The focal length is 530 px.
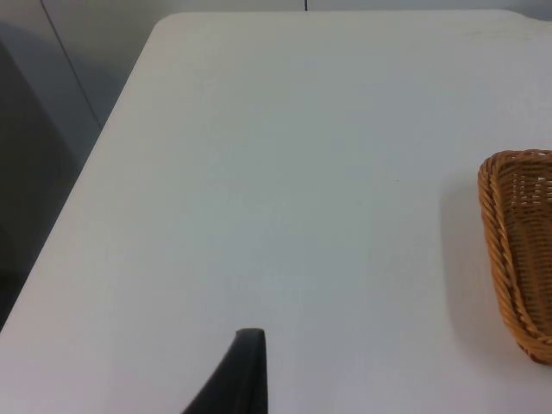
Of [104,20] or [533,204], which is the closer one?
[533,204]

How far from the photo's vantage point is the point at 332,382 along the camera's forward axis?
1.348 ft

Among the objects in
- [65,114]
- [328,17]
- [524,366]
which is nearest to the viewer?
[524,366]

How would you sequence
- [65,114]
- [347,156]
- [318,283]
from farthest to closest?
1. [65,114]
2. [347,156]
3. [318,283]

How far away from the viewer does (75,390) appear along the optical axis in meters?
0.42

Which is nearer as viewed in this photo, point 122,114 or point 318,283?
point 318,283

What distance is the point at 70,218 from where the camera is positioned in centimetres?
54.5

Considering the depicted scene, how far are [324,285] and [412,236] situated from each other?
0.10 metres

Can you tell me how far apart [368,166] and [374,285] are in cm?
15.0

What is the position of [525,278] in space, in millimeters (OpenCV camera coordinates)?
(206, 52, 447)

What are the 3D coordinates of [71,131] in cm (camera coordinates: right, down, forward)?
(-39.9, -16.3, 102.3)

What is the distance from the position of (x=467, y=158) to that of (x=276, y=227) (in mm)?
216

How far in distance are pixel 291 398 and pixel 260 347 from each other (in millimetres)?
289

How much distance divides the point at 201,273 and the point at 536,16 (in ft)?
1.94

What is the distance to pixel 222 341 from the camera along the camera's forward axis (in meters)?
0.44

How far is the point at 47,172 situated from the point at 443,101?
817mm

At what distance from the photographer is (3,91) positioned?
3.110 feet

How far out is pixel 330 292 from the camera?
46.3cm

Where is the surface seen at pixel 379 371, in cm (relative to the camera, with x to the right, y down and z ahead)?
(7.8, 12.0, 41.3)

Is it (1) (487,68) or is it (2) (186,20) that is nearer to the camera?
(1) (487,68)

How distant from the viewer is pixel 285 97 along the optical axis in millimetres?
652

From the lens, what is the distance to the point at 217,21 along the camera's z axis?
781 mm

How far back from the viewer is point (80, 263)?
0.51 meters
